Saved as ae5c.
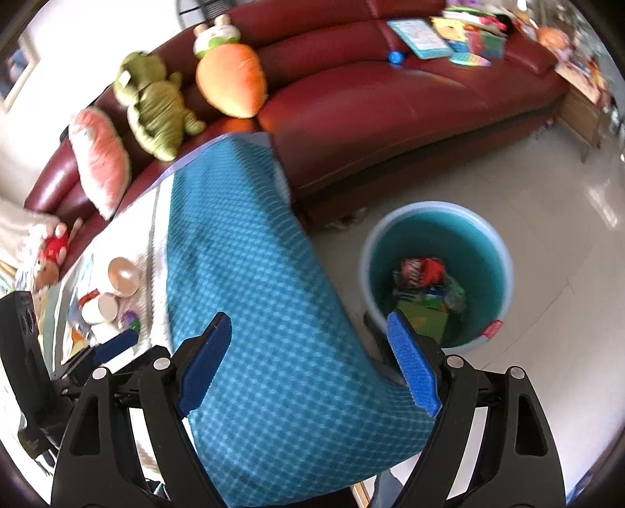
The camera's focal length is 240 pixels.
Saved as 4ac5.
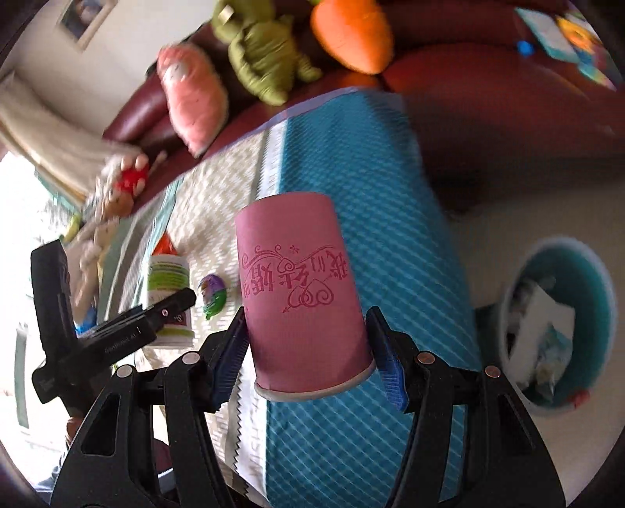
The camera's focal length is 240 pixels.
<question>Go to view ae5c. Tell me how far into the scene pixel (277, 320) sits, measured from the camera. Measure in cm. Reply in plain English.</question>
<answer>Seen from the camera, pixel (277, 320) lies at a depth of 25.4 centimeters.</answer>
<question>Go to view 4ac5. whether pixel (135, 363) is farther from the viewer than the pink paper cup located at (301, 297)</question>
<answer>yes</answer>
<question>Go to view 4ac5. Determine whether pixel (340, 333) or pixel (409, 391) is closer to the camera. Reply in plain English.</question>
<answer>Checking pixel (340, 333) against pixel (409, 391), the one with less depth is pixel (409, 391).</answer>
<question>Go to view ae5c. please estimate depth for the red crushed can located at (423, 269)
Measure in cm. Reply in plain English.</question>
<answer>The red crushed can located at (423, 269) appears at a camera distance of 40.8 centimeters.</answer>
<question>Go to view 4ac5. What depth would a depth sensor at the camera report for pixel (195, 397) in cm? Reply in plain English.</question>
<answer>The depth of pixel (195, 397) is 5.7 centimeters.</answer>
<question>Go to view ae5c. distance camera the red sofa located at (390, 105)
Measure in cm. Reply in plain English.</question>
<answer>Measured from the camera, the red sofa located at (390, 105) is 54.2 centimeters away.</answer>
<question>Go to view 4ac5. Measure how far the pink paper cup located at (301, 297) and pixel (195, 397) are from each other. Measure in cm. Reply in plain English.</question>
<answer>Pixel (195, 397) lies at a distance from the pink paper cup located at (301, 297) of about 5.4 centimeters.</answer>
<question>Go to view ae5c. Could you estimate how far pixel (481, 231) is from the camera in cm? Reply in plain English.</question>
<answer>Along the camera's viewing axis, pixel (481, 231) is 30.2 centimeters out.</answer>
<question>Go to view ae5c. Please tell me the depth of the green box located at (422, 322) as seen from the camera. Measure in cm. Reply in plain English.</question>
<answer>From the lens, the green box located at (422, 322) is about 36.4 centimeters away.</answer>
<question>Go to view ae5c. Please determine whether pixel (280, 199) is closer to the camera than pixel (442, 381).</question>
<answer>no</answer>
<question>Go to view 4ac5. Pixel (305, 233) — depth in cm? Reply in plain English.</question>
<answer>Measured from the camera, pixel (305, 233) is 10.0 centimeters away.</answer>
